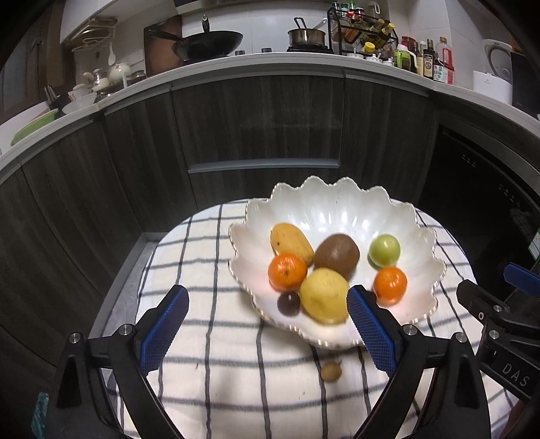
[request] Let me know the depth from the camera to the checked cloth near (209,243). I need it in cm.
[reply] Approximately 34.5 centimetres.
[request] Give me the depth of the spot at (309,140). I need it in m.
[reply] Approximately 0.678 metres.
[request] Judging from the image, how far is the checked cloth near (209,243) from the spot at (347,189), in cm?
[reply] Approximately 25.9 centimetres.
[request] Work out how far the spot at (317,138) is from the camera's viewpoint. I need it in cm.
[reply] Approximately 67.0 centimetres.
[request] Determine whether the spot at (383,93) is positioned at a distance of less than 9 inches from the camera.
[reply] No.
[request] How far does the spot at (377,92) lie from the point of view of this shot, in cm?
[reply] Approximately 52.5 centimetres.
